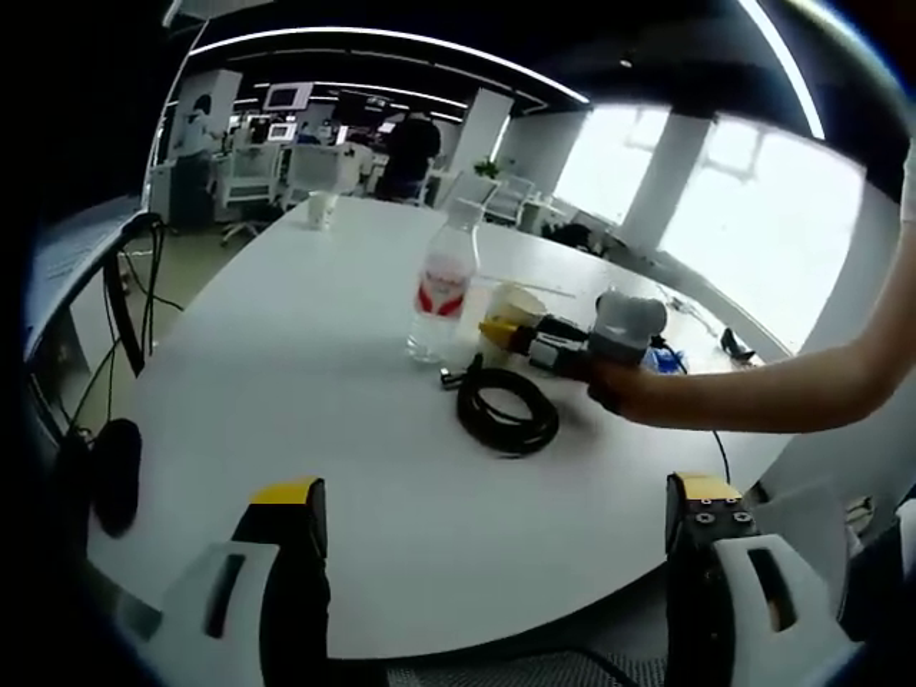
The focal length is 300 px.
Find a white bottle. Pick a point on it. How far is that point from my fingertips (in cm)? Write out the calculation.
Where the fingertips would meet: at (479, 469), depth: about 12.4 cm
White bottle: at (450, 265), depth: about 27.5 cm
Ahead = object depth - fingertip depth = 27.5 - 12.4 = 15.1 cm
Right of the fingertips: about -3.0 cm
Down from the fingertips: about -13.2 cm
Distance = sqrt(ahead^2 + right^2 + down^2) = sqrt(15.1^2 + (-3.0)^2 + (-13.2)^2) = 20.3 cm
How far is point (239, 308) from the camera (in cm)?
29.3
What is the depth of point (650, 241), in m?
2.646
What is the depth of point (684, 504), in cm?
7.5
